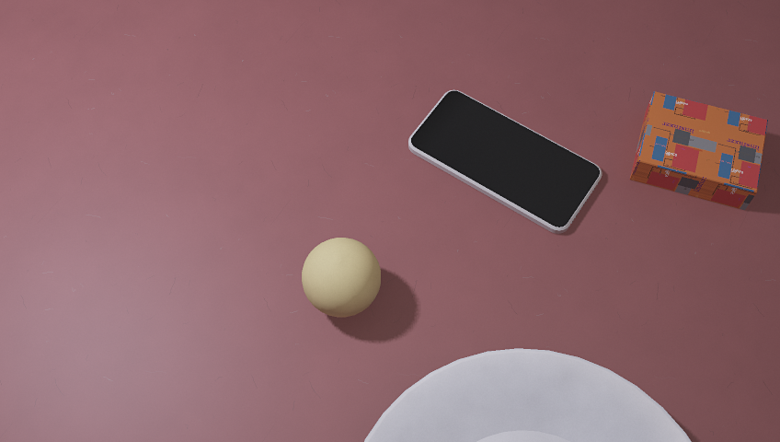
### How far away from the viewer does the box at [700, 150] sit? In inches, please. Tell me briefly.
The distance from the camera to the box at [700, 150] is 27.2 inches.

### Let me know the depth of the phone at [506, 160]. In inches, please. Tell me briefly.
The range from the camera to the phone at [506, 160] is 28.0 inches.

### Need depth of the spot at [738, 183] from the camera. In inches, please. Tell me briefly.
The camera is separated from the spot at [738, 183] by 26.6 inches.

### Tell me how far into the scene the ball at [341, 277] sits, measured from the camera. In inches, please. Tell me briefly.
The camera is separated from the ball at [341, 277] by 24.1 inches.

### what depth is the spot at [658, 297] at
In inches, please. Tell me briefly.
From the lens, the spot at [658, 297] is about 26.1 inches away.

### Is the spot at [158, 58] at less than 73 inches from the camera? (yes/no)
Yes.

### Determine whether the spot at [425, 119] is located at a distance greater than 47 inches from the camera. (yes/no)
No.

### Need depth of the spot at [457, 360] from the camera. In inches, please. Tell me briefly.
Measured from the camera, the spot at [457, 360] is 24.2 inches away.

